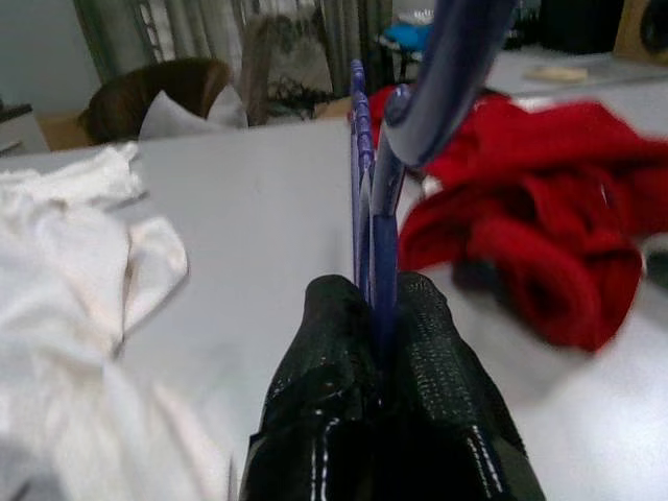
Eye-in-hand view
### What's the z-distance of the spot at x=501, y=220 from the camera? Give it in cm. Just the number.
24.6

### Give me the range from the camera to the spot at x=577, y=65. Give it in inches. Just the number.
37.6

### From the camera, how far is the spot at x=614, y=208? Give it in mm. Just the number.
264

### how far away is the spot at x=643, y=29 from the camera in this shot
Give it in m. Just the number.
0.895

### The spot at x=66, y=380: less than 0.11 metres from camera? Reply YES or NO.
NO

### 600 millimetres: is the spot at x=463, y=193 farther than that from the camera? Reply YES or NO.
NO

